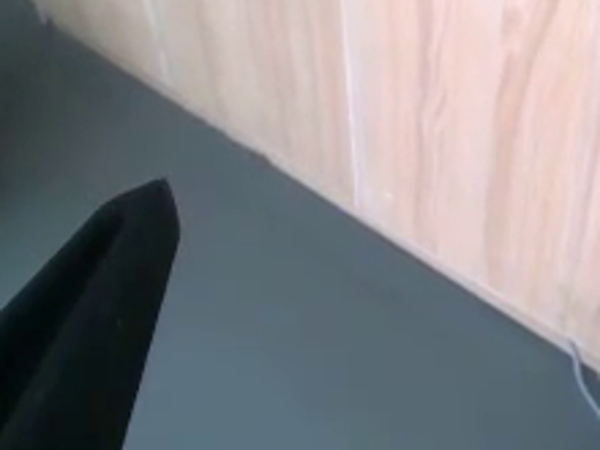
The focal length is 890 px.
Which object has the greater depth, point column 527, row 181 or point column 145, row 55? point column 145, row 55
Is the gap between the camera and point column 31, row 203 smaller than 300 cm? yes
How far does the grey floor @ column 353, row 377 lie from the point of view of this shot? 112.2 cm
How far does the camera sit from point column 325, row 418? 109.5 cm
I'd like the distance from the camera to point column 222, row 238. 128.2 cm
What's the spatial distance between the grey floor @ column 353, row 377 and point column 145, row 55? 58.2 cm
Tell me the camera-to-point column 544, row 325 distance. 106.6 cm
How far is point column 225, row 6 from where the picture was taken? 115.0 cm
